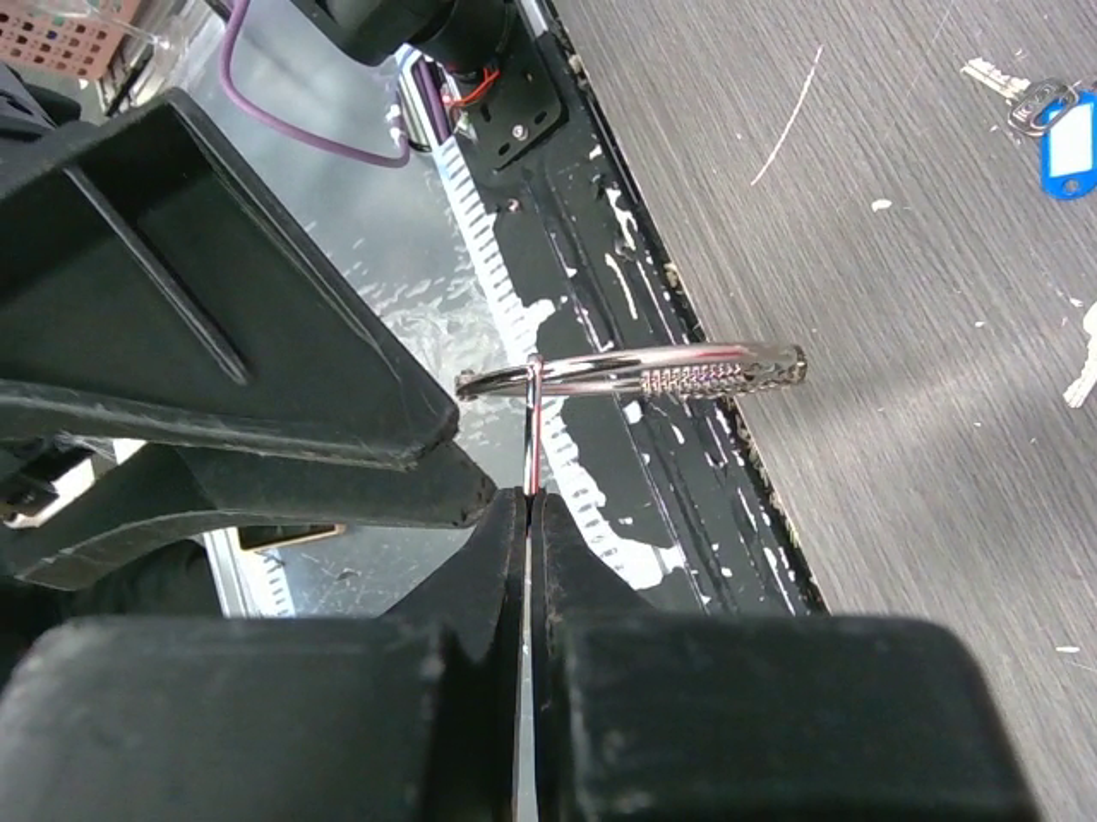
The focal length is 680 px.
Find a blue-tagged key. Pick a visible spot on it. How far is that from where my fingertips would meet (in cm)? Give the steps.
Where the fingertips would meet: at (529, 499), depth: about 14.9 cm
Blue-tagged key: at (1068, 146), depth: about 30.6 cm
Ahead = object depth - fingertip depth = 30.6 - 14.9 = 15.7 cm
Right of the fingertips: about 24.5 cm
Down from the fingertips: about -14.3 cm
Total distance = sqrt(ahead^2 + right^2 + down^2) = sqrt(15.7^2 + 24.5^2 + (-14.3)^2) = 32.4 cm
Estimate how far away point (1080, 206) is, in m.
0.306
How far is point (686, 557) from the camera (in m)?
0.419
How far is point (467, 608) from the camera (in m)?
0.080
